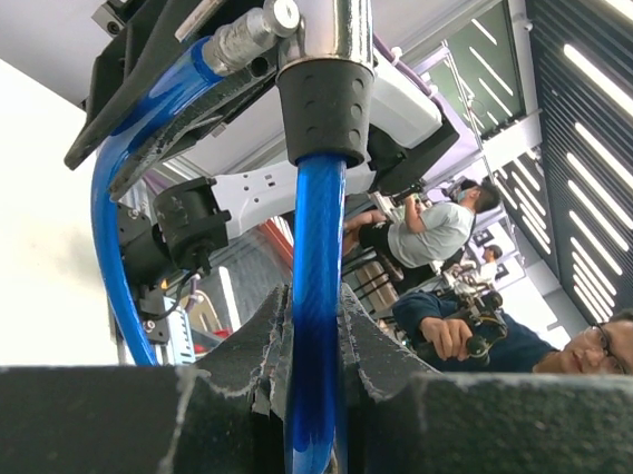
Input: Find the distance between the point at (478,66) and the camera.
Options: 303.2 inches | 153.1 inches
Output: 153.1 inches
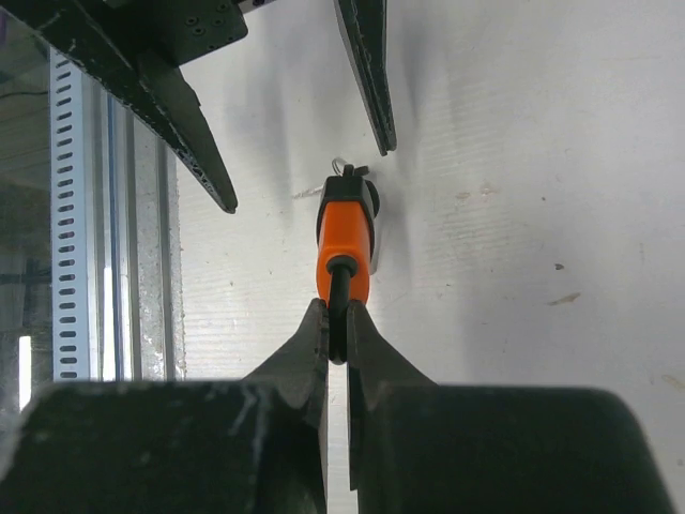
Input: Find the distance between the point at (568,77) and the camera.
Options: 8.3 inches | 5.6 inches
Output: 8.3 inches
